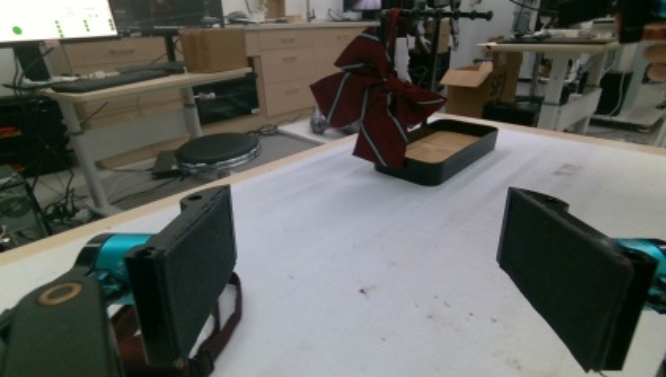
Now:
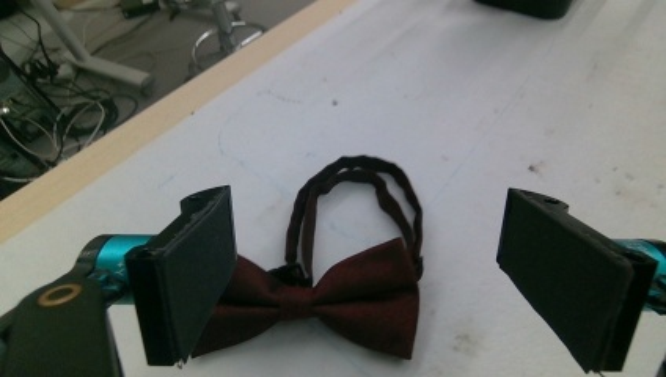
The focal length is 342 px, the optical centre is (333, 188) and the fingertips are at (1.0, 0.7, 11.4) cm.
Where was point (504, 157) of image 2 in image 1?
[344, 280]
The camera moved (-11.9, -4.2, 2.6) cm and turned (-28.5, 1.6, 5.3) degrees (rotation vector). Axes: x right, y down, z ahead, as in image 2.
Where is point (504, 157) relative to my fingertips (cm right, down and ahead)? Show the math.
Same point in image 1: (344, 280)
Lens distortion: small
Without the rotation = (344, 280) rotated by (28.5, -1.6, -5.3) degrees = (335, 106)
Parallax in x = 335 - 504 = -169 px
Pixels from centre = 335 - 333 = 2 px
Depth = (focal length * move right - pixels from centre * move ahead) / parallax = (342 * (-11.9) - 2 * 2.6) / (-169) = (-4069.8 - 5.2) / (-169) = -4075 / (-169) = 24.1 cm
Right of the camera ≈ 12.2 cm
Down from the camera ≈ -2.2 cm
From the fingertips = (right, down, depth) - fingertips = (12.2, -2.2, 24.1) - (1.0, 0.7, 11.4) = (11.2, -2.9, 12.7) cm
Between the fingers? no
